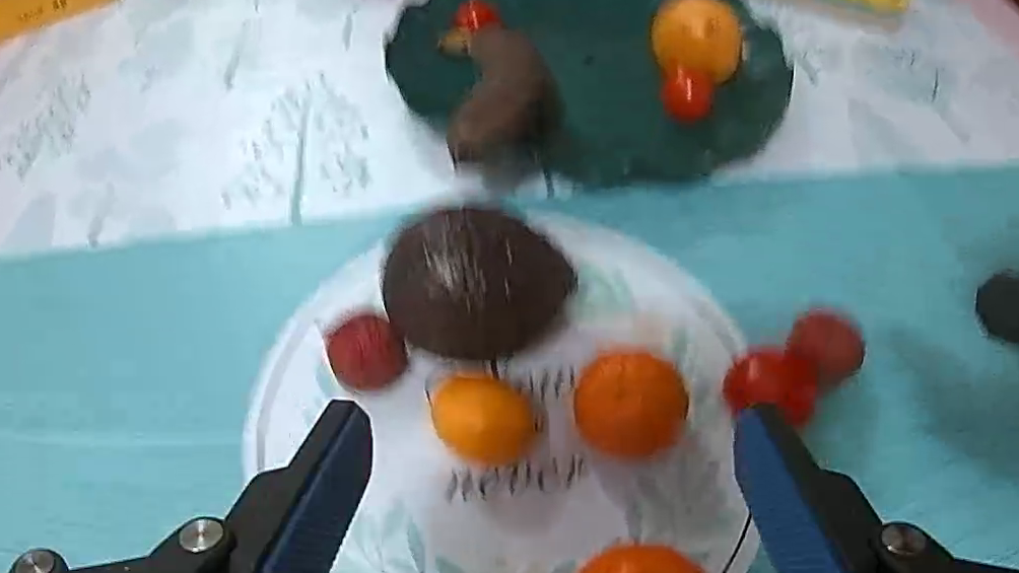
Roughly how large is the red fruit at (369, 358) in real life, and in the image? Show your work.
Actual size ≈ 2.9 cm
Endpoints: (344, 320), (388, 386)
Size in the image = sqrt((388 - 344)^2 + (386 - 320)^2) = 79 px
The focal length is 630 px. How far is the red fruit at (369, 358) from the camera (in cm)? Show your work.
Distance from the camera = focal length * actual size / size in the image = 630 * 2.9 / 79 = 23.1 cm
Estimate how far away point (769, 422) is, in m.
0.10
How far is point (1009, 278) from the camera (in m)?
0.13
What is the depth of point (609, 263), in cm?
27.7
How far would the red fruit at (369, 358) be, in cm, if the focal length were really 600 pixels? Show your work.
Distance from the camera = focal length * actual size / size in the image = 600 * 2.9 / 79 = 22.0 cm
